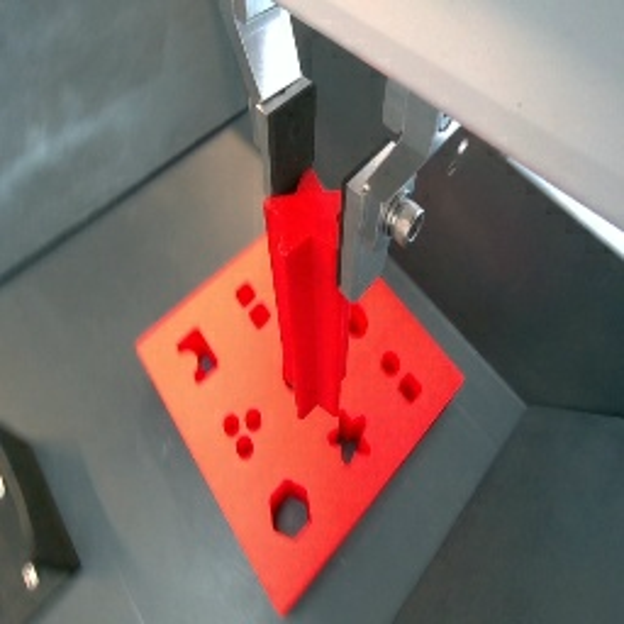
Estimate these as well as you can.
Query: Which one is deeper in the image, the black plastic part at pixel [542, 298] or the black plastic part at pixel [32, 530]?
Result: the black plastic part at pixel [542, 298]
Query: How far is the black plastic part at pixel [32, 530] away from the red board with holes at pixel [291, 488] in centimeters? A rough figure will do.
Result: 21 centimetres
